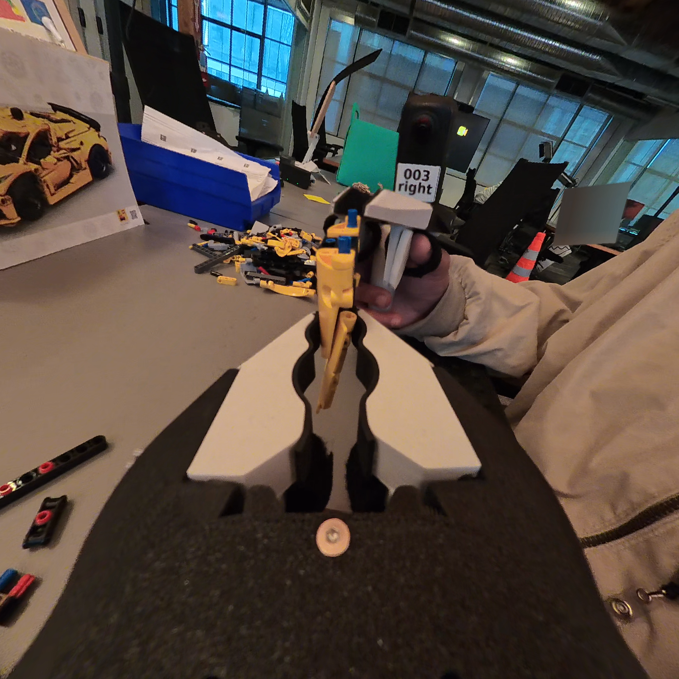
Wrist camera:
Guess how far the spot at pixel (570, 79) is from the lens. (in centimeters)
472.2 cm.
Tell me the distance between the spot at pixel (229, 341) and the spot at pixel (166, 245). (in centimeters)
23.7 cm.
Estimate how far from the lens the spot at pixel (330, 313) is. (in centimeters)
11.6 cm.
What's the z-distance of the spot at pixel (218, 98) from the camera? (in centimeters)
478.8 cm.
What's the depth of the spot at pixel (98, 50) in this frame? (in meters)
3.428 m.
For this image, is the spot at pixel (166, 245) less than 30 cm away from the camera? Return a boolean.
False
